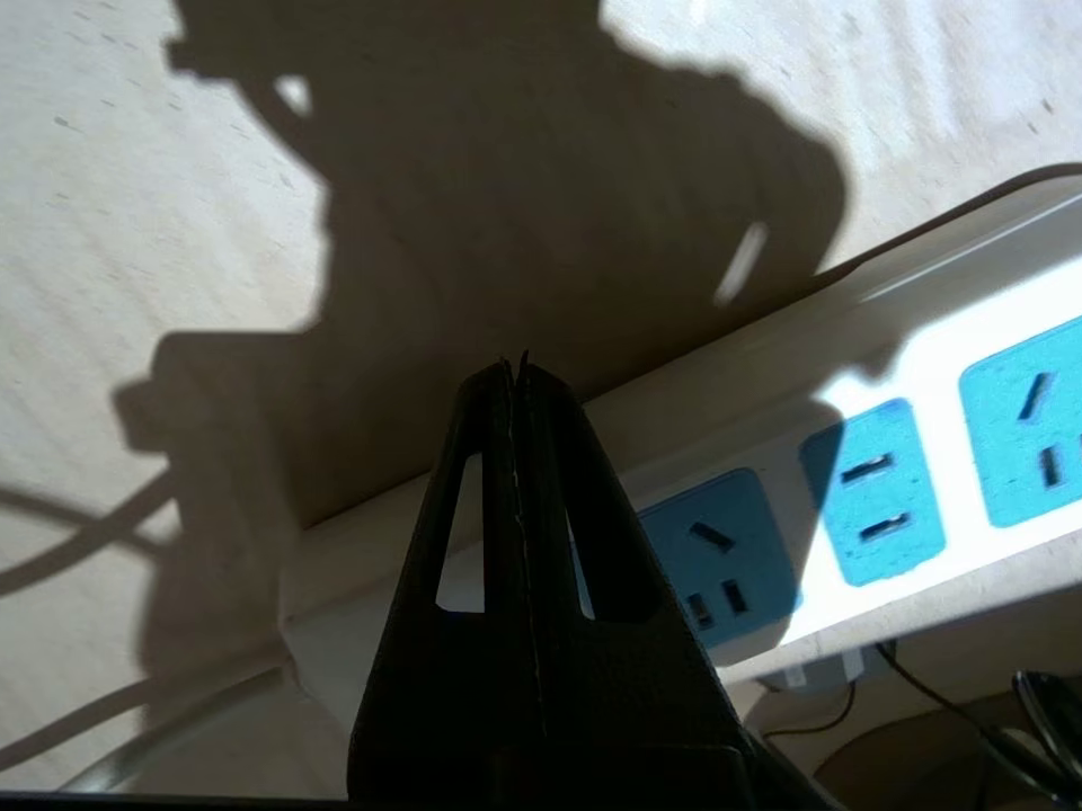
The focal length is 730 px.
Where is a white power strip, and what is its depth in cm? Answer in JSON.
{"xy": [1046, 255], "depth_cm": 11.4}
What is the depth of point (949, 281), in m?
0.121
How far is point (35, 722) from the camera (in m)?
0.179
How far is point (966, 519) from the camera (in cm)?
12.3
